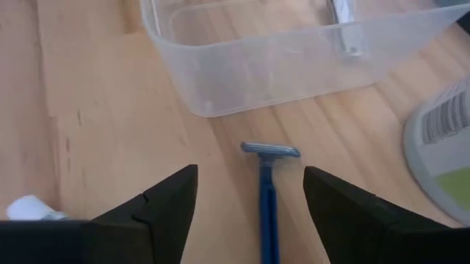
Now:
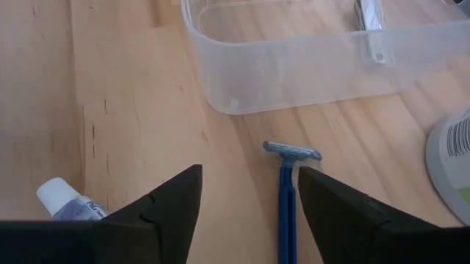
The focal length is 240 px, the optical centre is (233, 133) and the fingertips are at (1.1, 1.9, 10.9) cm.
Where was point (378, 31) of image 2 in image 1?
[351, 23]
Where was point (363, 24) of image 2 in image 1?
[336, 17]
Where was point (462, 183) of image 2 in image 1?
[438, 170]
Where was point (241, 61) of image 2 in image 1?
[215, 62]
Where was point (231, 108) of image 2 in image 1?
[208, 110]
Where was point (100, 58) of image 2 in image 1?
[72, 68]
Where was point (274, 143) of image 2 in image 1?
[251, 143]
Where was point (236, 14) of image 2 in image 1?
[209, 15]
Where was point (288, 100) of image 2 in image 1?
[266, 99]
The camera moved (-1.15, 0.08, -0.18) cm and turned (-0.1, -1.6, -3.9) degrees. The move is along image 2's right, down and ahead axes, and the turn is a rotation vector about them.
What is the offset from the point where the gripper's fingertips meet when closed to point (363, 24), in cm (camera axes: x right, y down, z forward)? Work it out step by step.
Match in image 1: (336, 17)
Lens distortion: small, but the point shifts too little to triangulate reliably
Depth ≈ 22.1 cm
Right of the camera ≈ 12.2 cm
Down from the camera ≈ -10.1 cm
Offset = (right, down, depth) − fingertips = (12.2, -10.1, 22.1) − (1.1, 1.9, 10.9) = (11.1, -12.0, 11.2) cm
Would the fingertips close on that exact spot? no
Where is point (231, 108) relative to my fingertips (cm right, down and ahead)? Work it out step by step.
Match in image 1: (208, 110)
Lens distortion: small
Without the rotation = (208, 110) rotated by (0.1, 1.6, 3.9) degrees = (216, 108)
Parallax in x = 216 − 231 = -15 px
Pixels from centre = 216 − 233 = -17 px
Depth = (focal length × move right − pixels from centre × move ahead) / parallax = (240 × (-1.15) − (-17) × (-0.18)) / (-15) = (-276 − 3.06) / (-15) = -279.06 / (-15) = 18.6 cm
Right of the camera = (x − centre x) × depth / focal length = (231 − 233) × 18.6 / 240 = -0.2 cm
Down from the camera = (y − centre y) × depth / focal length = (108 − 133) × 18.6 / 240 = -1.9 cm
Offset = (right, down, depth) − fingertips = (-0.2, -1.9, 18.6) − (1.1, 1.9, 10.9) = (-1.3, -3.8, 7.7) cm
Would the fingertips close on that exact spot? no
